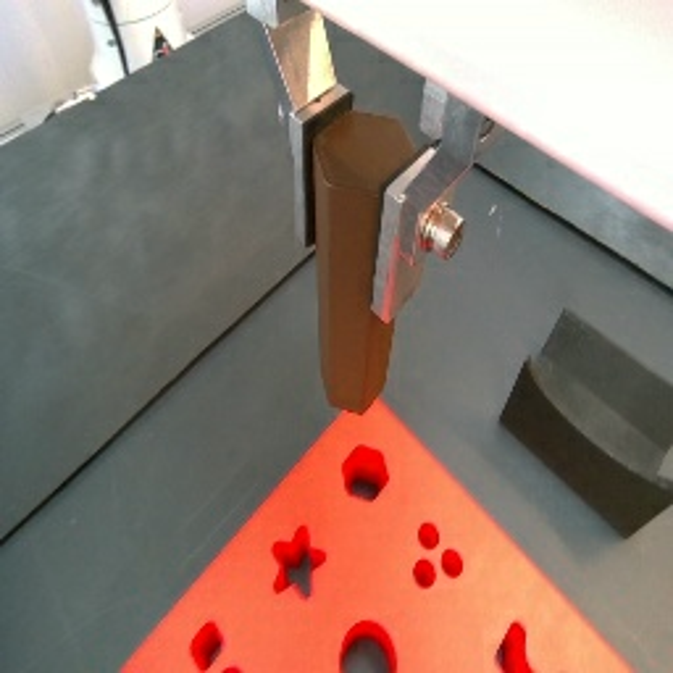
The distance from the camera to the surface at (600, 24) is six centimetres.
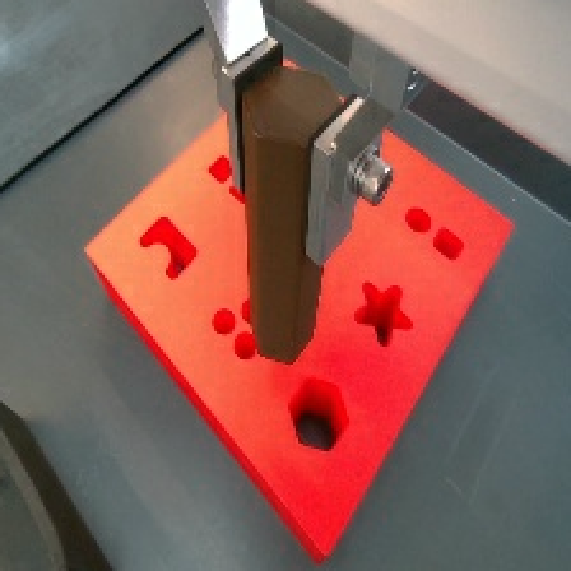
The distance from the camera to the surface at (279, 118) is twelve centimetres.
